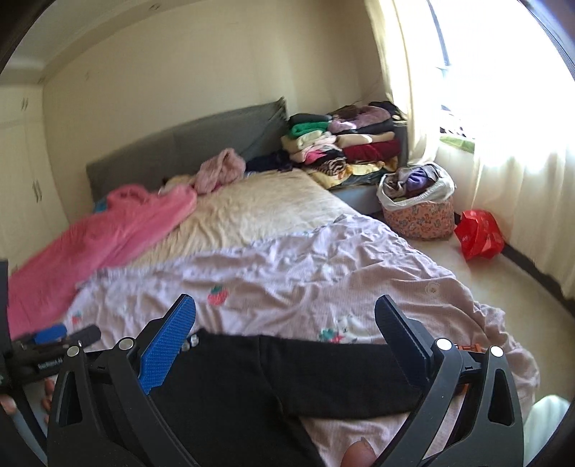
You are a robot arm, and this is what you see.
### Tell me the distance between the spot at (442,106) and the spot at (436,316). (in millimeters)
That's roughly 1702 millimeters.

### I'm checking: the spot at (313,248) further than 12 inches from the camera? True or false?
true

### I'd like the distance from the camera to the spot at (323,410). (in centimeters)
Around 22.6 centimeters.

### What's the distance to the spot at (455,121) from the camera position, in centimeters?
It's about 111.9 centimeters away.

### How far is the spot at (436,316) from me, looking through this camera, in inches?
I'd say 12.6 inches.

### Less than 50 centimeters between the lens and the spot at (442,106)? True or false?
false

